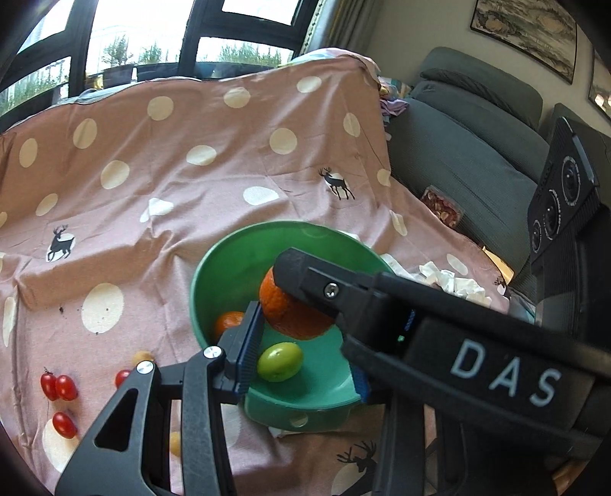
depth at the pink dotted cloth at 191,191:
383mm
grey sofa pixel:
477,153
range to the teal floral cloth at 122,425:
Can't see any teal floral cloth
